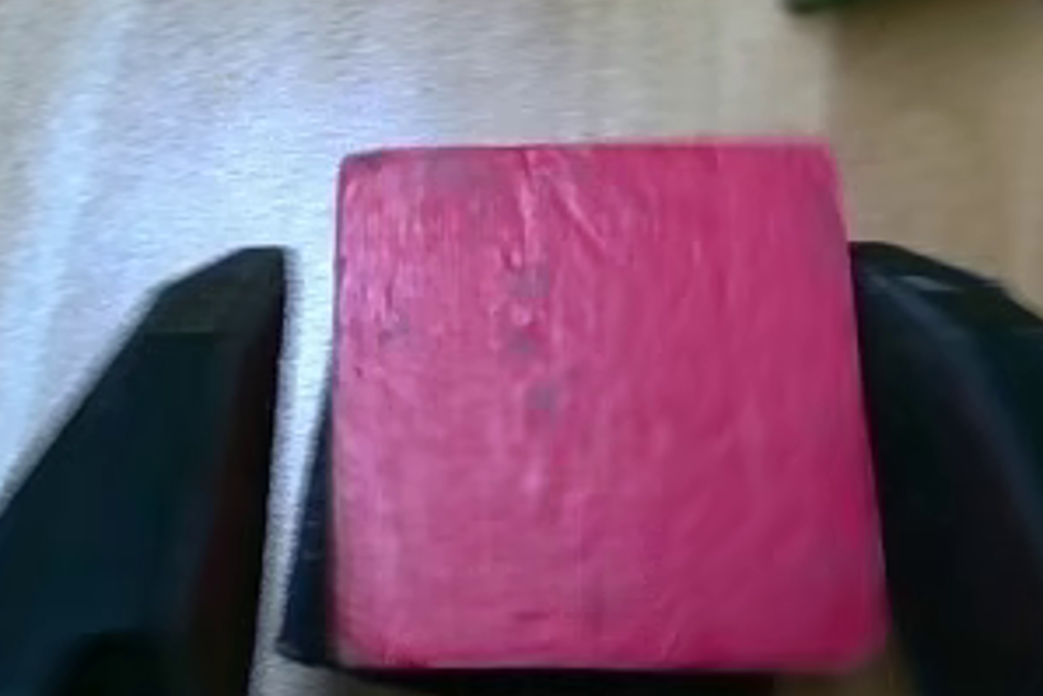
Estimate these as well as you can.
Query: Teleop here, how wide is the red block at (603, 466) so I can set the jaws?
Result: 4.1 centimeters
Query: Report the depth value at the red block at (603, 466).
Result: 10.6 centimeters
